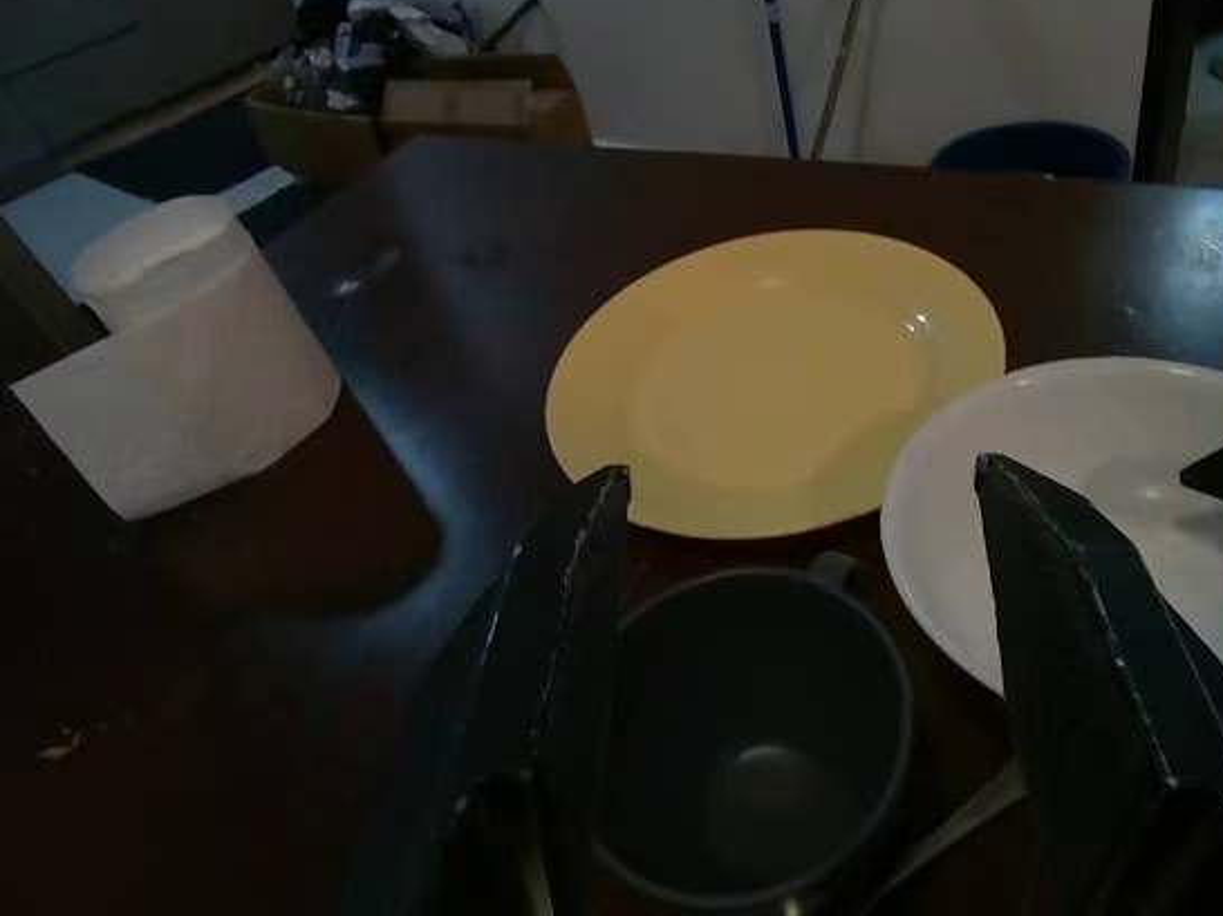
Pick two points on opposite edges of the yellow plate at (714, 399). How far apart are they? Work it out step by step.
Real size ≈ 21.2 cm
Edge pixels: (550, 440), (999, 328)
Apparent size = √((999 - 550)² + (440 - 328)²) = 463 px
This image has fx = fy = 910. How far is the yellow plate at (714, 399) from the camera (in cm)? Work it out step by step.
Depth = focal length · real size / apparent size = 910 · 21.2 / 463 = 41.7 cm
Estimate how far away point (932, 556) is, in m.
0.304
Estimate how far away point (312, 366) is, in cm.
47.9
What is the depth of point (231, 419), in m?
0.442
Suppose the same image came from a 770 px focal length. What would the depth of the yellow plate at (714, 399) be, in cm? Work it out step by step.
Depth = focal length · real size / apparent size = 770 · 21.2 / 463 = 35.3 cm
